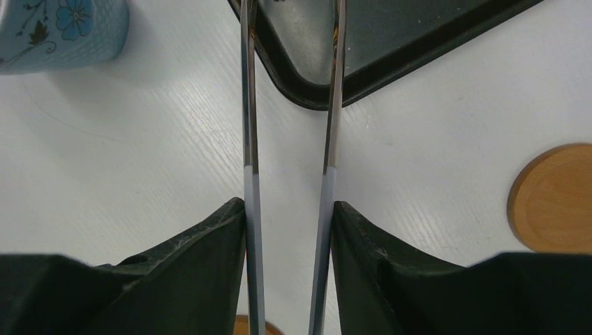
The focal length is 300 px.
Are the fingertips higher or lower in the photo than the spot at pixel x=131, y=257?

higher

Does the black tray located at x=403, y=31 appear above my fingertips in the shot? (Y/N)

Y

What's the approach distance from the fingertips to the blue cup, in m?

0.054

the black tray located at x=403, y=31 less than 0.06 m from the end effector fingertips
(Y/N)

N

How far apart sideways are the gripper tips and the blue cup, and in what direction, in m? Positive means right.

-0.107

